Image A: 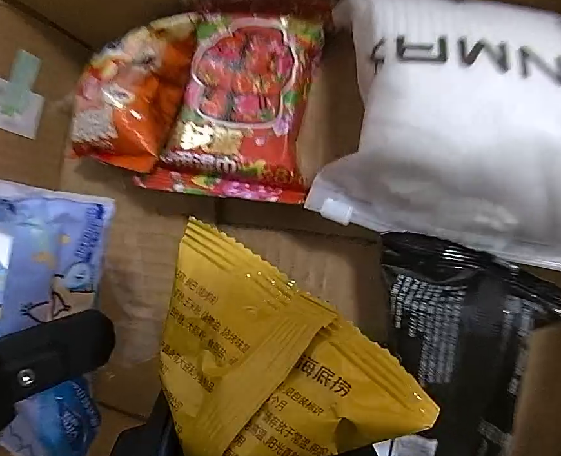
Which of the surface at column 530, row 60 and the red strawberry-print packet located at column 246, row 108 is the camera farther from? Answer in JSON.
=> {"answer": "red strawberry-print packet located at column 246, row 108"}
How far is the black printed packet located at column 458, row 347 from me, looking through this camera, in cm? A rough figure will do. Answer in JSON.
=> {"answer_cm": 13}
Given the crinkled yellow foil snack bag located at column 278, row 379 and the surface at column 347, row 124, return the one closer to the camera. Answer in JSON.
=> {"answer": "crinkled yellow foil snack bag located at column 278, row 379"}
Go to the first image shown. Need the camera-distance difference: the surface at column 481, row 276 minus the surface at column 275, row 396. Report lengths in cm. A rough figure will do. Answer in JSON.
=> {"answer_cm": 5}
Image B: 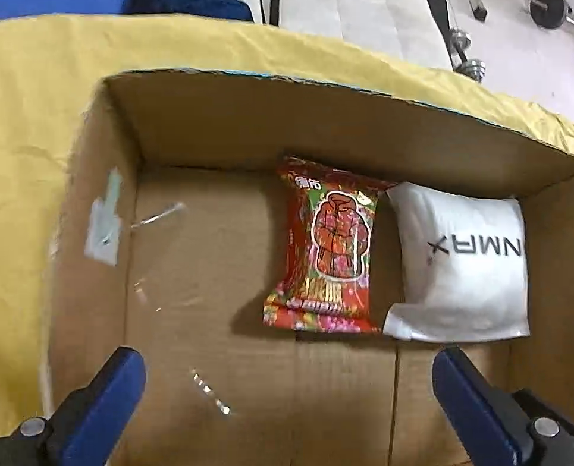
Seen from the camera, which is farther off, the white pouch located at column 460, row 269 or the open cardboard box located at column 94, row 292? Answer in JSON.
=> {"answer": "white pouch"}
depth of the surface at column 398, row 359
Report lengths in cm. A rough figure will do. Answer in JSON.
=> {"answer_cm": 26}
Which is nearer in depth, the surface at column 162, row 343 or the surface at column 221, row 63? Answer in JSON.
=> {"answer": "surface at column 162, row 343"}
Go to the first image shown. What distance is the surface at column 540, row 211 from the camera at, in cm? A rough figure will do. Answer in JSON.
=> {"answer_cm": 12}
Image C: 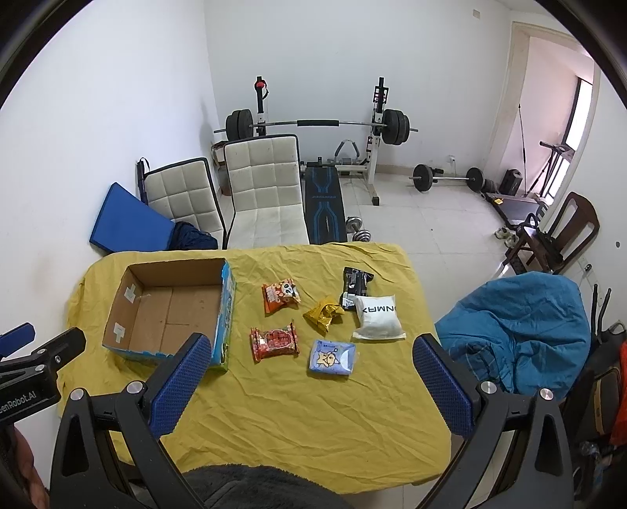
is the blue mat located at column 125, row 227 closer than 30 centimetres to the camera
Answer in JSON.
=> {"answer": false}
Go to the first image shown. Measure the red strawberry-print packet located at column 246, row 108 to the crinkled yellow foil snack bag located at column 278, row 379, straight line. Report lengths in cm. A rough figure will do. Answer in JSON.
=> {"answer_cm": 12}
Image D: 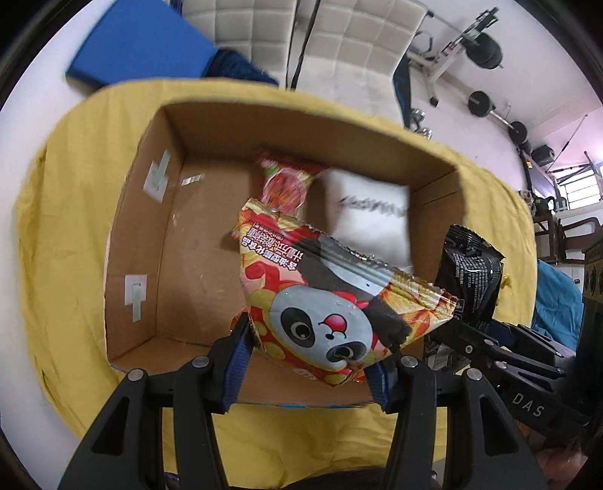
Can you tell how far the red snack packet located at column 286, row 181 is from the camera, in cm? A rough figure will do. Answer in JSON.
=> {"answer_cm": 25}
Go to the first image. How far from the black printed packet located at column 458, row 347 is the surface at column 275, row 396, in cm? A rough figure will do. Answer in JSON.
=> {"answer_cm": 8}
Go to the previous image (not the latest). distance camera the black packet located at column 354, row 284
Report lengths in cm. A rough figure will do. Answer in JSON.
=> {"answer_cm": 63}
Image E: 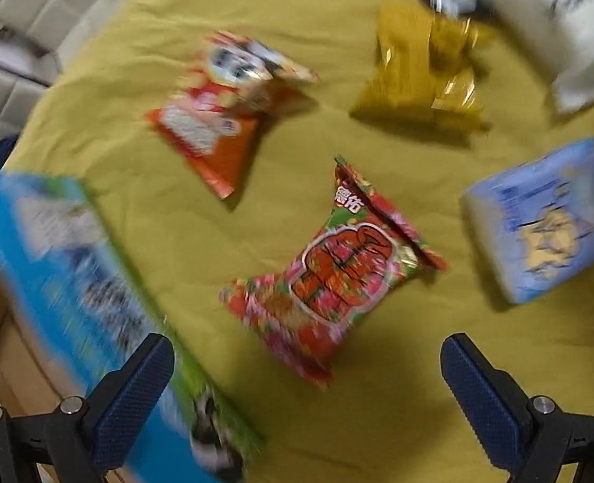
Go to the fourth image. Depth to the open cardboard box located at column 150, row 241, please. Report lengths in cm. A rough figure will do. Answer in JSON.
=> {"answer_cm": 21}
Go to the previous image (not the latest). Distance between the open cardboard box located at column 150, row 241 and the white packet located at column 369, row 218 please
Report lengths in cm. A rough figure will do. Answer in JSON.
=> {"answer_cm": 23}
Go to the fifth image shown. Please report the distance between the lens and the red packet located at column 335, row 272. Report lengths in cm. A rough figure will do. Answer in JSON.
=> {"answer_cm": 18}
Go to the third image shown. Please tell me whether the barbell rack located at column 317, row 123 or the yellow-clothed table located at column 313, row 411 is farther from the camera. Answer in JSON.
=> {"answer": "barbell rack"}
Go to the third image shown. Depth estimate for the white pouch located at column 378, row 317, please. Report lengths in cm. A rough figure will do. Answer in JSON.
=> {"answer_cm": 53}
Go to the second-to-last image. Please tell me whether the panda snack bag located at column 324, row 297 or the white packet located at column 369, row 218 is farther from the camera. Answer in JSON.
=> {"answer": "white packet"}
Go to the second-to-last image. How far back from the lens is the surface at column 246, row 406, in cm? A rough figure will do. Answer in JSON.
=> {"answer_cm": 24}
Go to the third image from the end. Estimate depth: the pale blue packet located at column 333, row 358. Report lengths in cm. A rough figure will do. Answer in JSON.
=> {"answer_cm": 49}
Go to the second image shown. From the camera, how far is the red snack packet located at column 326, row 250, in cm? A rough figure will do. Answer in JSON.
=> {"answer_cm": 22}
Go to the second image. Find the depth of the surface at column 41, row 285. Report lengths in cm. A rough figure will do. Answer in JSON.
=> {"answer_cm": 22}
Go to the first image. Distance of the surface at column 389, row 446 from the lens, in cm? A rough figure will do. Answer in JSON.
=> {"answer_cm": 15}
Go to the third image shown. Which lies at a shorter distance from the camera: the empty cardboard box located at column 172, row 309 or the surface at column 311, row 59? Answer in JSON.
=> {"answer": "empty cardboard box located at column 172, row 309"}
